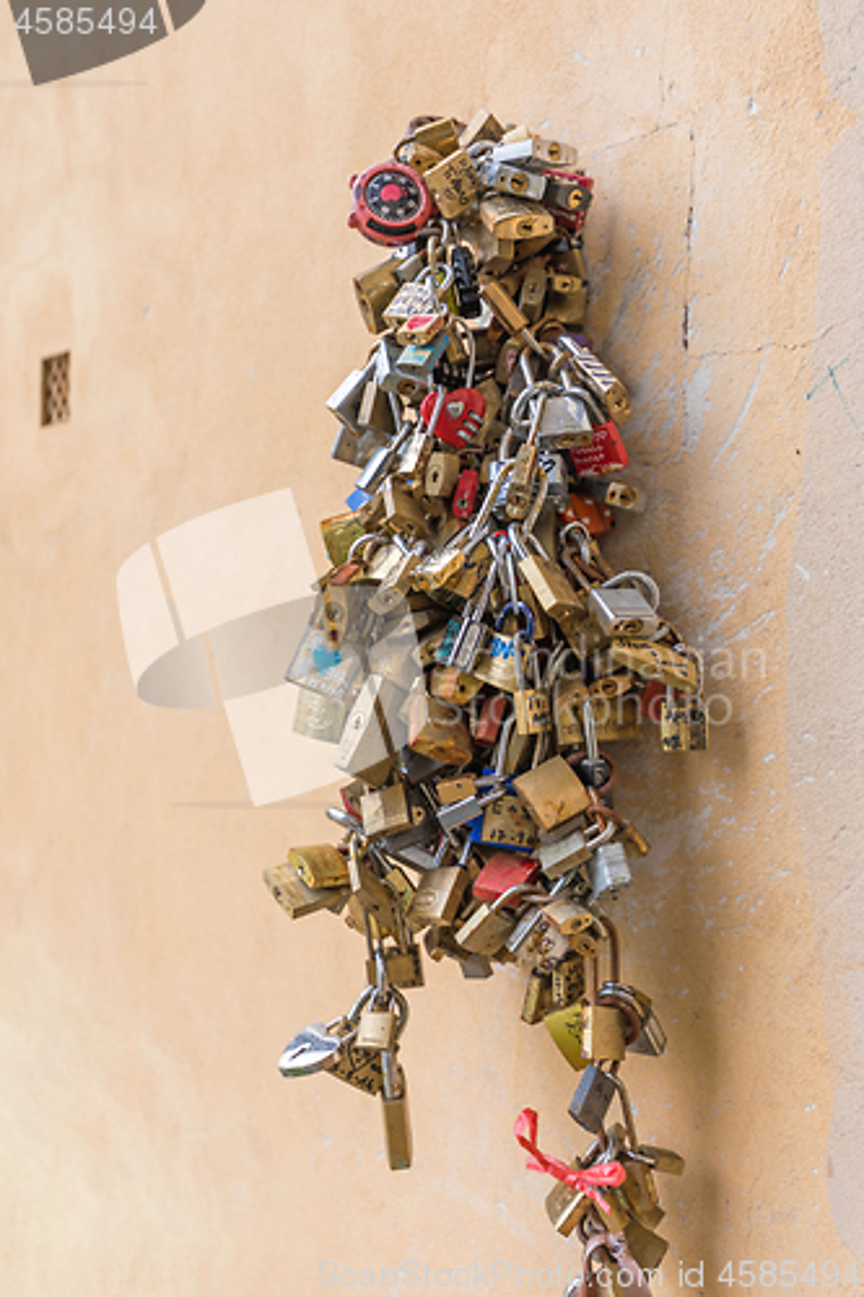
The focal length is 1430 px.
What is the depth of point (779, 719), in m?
0.77
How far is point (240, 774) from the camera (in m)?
1.18
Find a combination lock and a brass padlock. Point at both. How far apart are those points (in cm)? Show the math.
Combination lock: at (390, 203), depth ~ 82.5 cm
Brass padlock: at (395, 1116), depth ~ 81.1 cm
Offset across the image ~ 52.4 cm
Depth offset = 82.5 - 81.1 = 1.4 cm
Distance = sqrt(offset across the image**2 + depth offset**2) = sqrt(52.4**2 + 1.4**2) = 52.4 cm
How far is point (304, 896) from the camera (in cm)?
83.2
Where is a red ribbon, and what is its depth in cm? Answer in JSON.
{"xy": [561, 1168], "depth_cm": 75.3}
